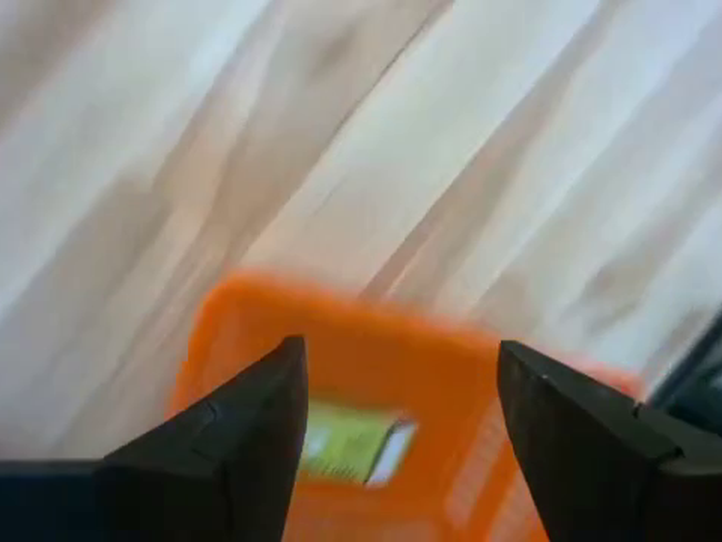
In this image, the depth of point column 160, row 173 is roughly 18.8 cm.
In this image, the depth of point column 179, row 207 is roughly 19.5 cm.
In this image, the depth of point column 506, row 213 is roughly 26.3 cm.
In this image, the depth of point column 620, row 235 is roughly 30.7 cm.
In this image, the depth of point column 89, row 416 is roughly 20.3 cm.
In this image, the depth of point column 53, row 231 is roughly 17.8 cm.
